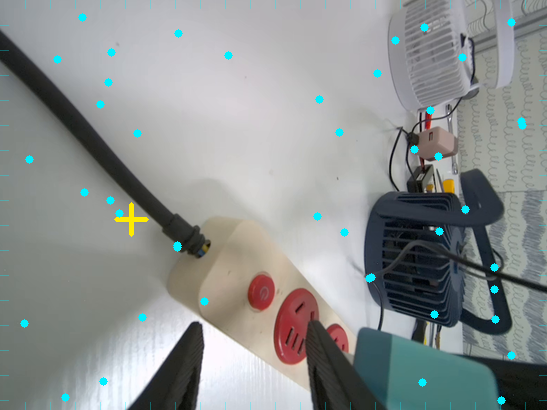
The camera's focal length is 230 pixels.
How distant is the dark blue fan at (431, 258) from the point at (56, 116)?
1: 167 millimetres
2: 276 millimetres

2

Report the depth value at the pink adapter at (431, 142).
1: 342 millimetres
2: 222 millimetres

1

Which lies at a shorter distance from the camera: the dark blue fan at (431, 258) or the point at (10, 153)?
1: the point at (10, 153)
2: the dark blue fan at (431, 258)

1

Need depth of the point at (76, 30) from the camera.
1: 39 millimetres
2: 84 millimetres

2

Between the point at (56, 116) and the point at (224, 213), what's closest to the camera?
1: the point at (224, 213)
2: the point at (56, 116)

2

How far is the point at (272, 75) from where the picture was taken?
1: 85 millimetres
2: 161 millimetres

2

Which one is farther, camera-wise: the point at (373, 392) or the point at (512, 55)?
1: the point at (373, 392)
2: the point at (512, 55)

2

